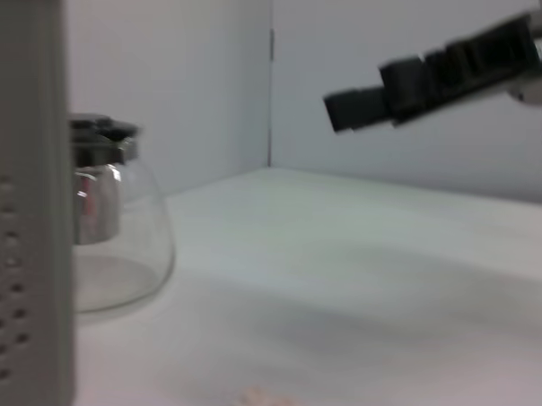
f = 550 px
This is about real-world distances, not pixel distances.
(1) What's the straight distance from pixel (170,177) over to pixel (389,387)? No need to be exact.
Solution: ~440 mm
(2) What's the straight distance from pixel (197,263) over to pixel (218,228)? No need to be exact.
Solution: ~99 mm
(3) What's the straight distance from pixel (395,24) over to pixel (324,66)? No need to be exact.
Solution: ~113 mm
(4) Could you estimate how far pixel (231,317) is from the camera? No need to be exact.
Solution: ~367 mm
(5) I need to know: is pixel (197,263) nearer the camera than pixel (389,387) is?
Solution: nope
(6) From where this photo was taken, how far away is pixel (170,177)? No need to be exact.
Solution: ~673 mm
(7) Camera-to-pixel (324,66) range? No need to be exact.
Solution: ~801 mm
